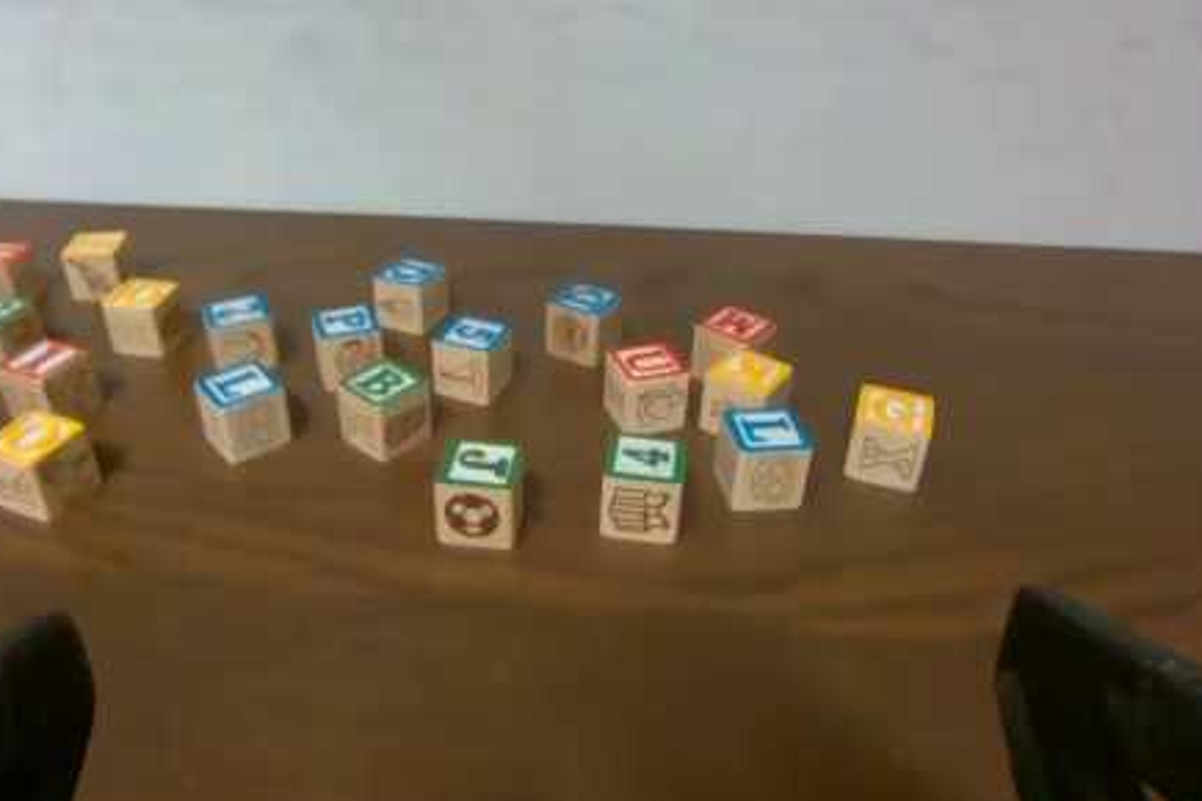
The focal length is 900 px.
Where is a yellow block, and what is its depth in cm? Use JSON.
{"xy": [899, 407], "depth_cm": 37.8}
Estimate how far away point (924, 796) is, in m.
0.260
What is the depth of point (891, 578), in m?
0.335
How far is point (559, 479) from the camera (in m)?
0.386
